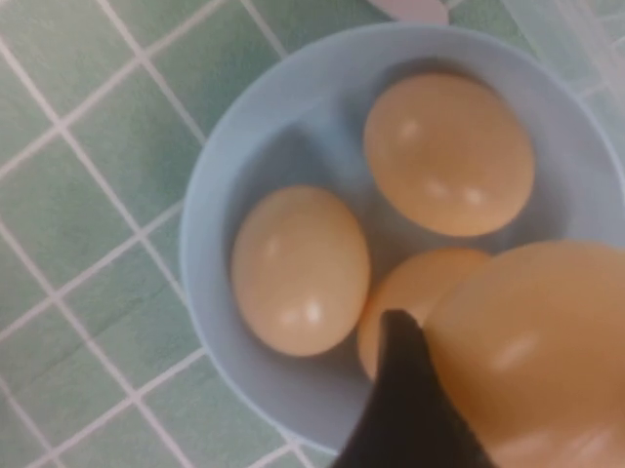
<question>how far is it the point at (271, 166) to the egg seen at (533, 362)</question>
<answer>13.1 cm</answer>
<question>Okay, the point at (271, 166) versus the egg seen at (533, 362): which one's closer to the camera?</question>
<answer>The egg seen at (533, 362)</answer>
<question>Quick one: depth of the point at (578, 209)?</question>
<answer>19.4 cm</answer>
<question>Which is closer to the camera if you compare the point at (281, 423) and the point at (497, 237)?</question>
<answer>The point at (281, 423)</answer>
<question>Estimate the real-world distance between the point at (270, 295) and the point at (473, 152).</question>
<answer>7.3 cm</answer>
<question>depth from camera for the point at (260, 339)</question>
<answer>19.3 cm</answer>
